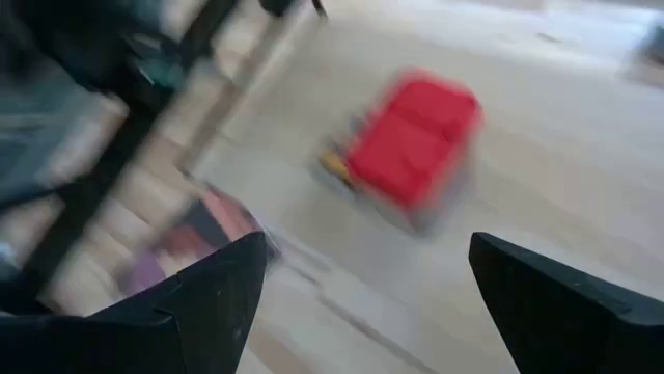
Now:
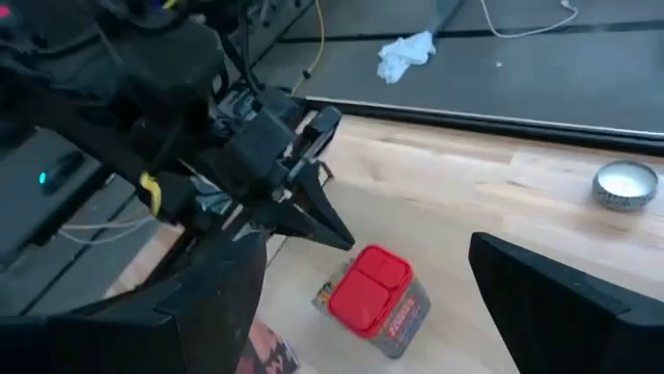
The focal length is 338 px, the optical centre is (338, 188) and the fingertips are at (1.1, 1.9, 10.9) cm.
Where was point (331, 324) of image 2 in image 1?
[335, 198]
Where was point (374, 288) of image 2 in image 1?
[419, 136]
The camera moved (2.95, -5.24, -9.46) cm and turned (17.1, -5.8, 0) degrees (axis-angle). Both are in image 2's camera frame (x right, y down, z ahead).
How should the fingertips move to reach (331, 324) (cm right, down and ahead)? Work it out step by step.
Same point in image 1: (335, 198)
Lens distortion: small
With the camera's turn undone = (335, 198) rotated by (-17.1, 5.8, 0) degrees = (370, 303)
Shift in x = 370 - 331 = 39 px
Pixels from centre = 370 - 338 = 32 px
Depth = (focal length · move right - pixels from centre · move ahead) / shift = (338 · 2.95 - 32 · (-9.46)) / 39 = (997.1 - (-302.72)) / 39 = 1299.82 / 39 = 33.3 cm
Right of the camera = (x - centre x) · depth / focal length = (331 - 338) · 33.3 / 338 = -0.7 cm
Down from the camera = (y - centre y) · depth / focal length = (324 - 188) · 33.3 / 338 = 13.4 cm
From the fingertips = (right, down, depth) - fingertips = (-0.7, 13.4, 33.3) - (1.1, 1.9, 10.9) = (-1.8, 11.5, 22.4) cm
Between the fingers? no
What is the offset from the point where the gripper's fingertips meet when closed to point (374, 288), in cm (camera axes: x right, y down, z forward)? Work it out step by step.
Same point in image 1: (419, 136)
Lens distortion: small
With the camera's turn undone = (419, 136) rotated by (-17.1, 5.8, 0) degrees = (456, 238)
Shift in x = 456 - 374 = 82 px
Pixels from centre = 456 - 338 = 118 px
Depth = (focal length · move right - pixels from centre · move ahead) / shift = (338 · 2.95 - 118 · (-9.46)) / 82 = (997.1 - (-1116.28)) / 82 = 2113.38 / 82 = 25.8 cm
Right of the camera = (x - centre x) · depth / focal length = (374 - 338) · 25.8 / 338 = 2.7 cm
Down from the camera = (y - centre y) · depth / focal length = (288 - 188) · 25.8 / 338 = 7.6 cm
From the fingertips = (right, down, depth) - fingertips = (2.7, 7.6, 25.8) - (1.1, 1.9, 10.9) = (1.6, 5.7, 14.9) cm
Between the fingers? no
